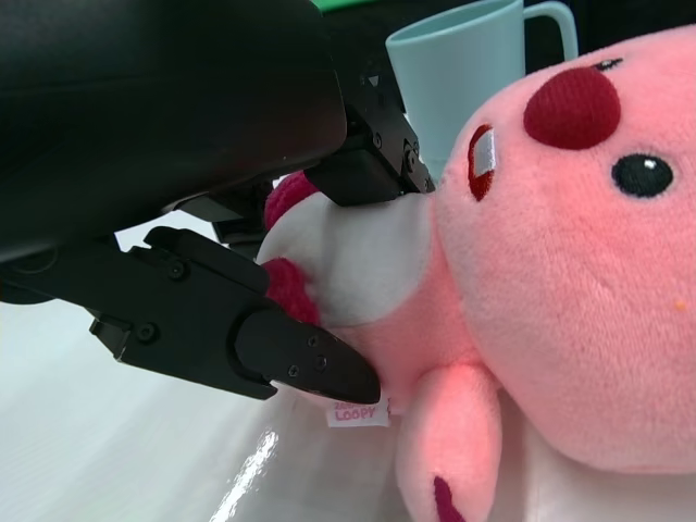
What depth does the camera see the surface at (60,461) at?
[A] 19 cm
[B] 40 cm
[A]

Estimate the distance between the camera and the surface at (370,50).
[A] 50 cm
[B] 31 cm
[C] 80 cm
[C]

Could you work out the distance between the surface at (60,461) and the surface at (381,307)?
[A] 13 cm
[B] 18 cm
[B]

